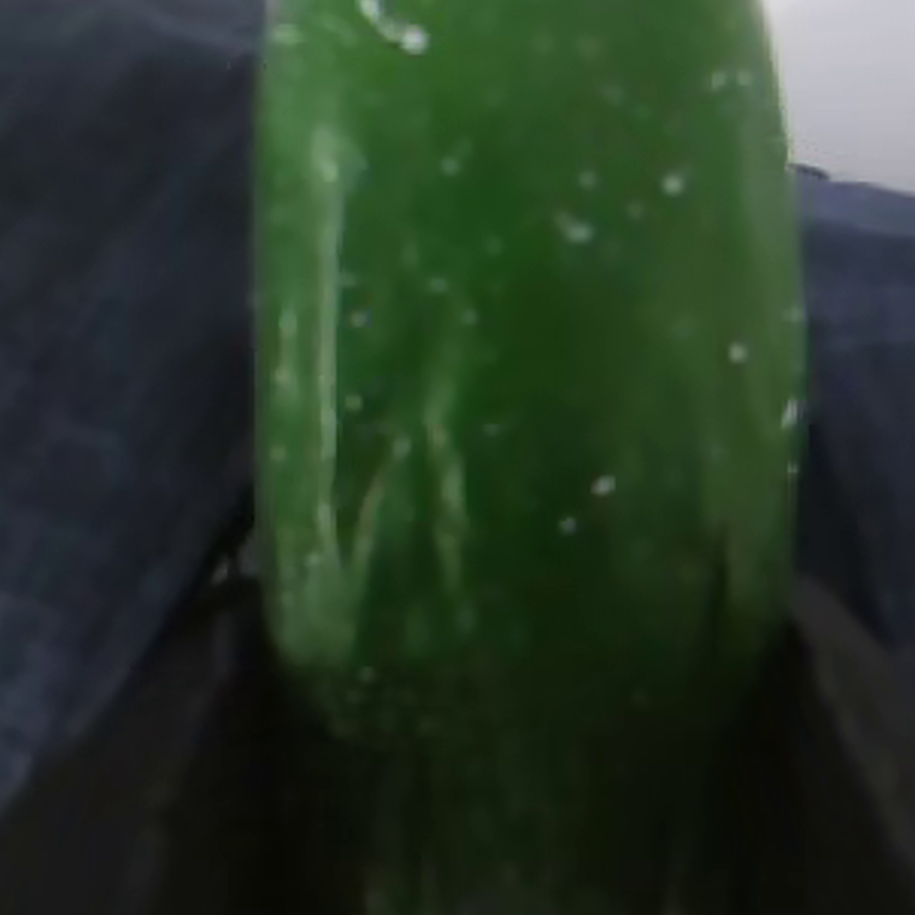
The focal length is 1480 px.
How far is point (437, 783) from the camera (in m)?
0.099
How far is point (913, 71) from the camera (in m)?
0.303
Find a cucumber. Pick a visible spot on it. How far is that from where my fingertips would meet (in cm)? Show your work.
Where the fingertips would meet: pixel (510, 680), depth ≈ 12.1 cm
Cucumber: pixel (528, 256), depth ≈ 9.1 cm
Forward = object depth - fingertip depth = 9.1 - 12.1 = -3.0 cm
Right of the fingertips ≈ 0.1 cm
Down from the fingertips ≈ -3.2 cm
Total distance = sqrt(forward^2 + right^2 + down^2) = sqrt((-3.0)^2 + 0.1^2 + (-3.2)^2) = 4.4 cm
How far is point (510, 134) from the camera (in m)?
0.090
